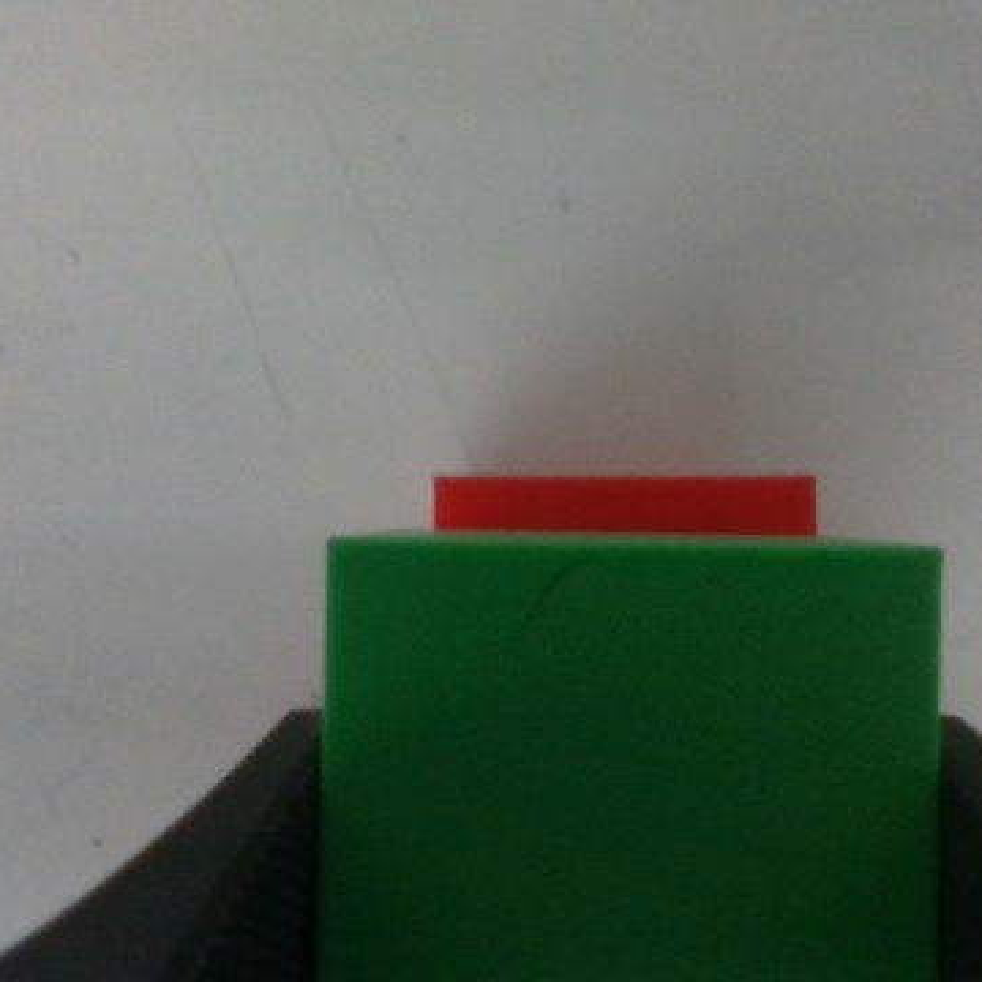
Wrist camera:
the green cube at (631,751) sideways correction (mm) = right 1
